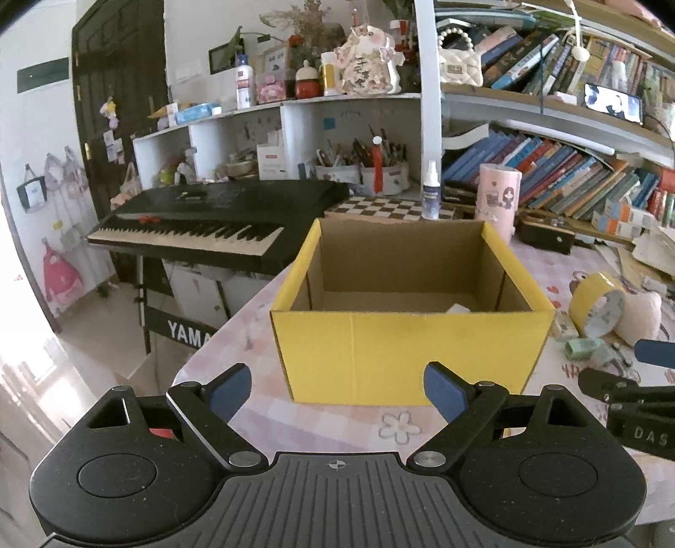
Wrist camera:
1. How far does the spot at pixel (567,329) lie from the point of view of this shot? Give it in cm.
approximately 33.9 centimetres
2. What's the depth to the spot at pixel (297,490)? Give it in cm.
approximately 5.1 centimetres
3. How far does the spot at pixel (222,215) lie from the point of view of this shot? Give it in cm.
approximately 75.6 centimetres
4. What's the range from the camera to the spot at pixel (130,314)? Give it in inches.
approximately 69.7 inches
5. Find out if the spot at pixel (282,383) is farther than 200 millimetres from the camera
yes
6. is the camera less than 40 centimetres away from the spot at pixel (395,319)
yes
